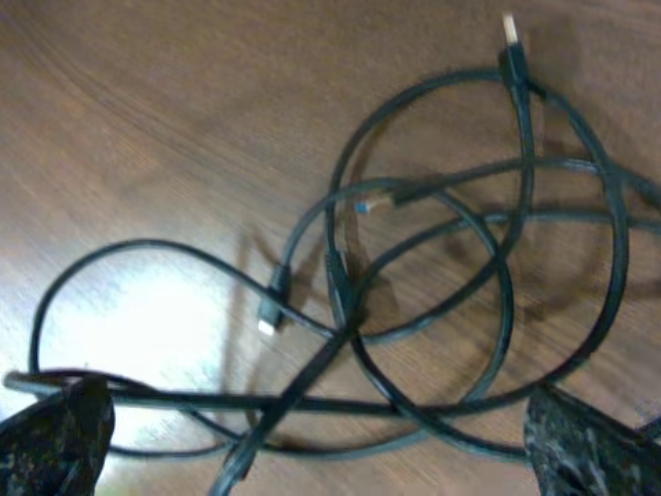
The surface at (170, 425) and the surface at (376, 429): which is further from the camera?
The farther one is the surface at (170, 425).
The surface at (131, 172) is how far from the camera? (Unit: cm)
It's 34.6 centimeters away.
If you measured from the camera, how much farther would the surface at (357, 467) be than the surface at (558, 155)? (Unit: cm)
About 3.4 centimeters further away.
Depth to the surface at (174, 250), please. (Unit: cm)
I'd say 31.9 centimeters.
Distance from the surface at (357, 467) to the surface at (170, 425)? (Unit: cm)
It comes to 14.3 centimeters.
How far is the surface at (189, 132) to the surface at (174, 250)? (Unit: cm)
Straight line: 8.5 centimeters.
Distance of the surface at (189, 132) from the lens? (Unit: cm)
Close to 32.1 centimeters.
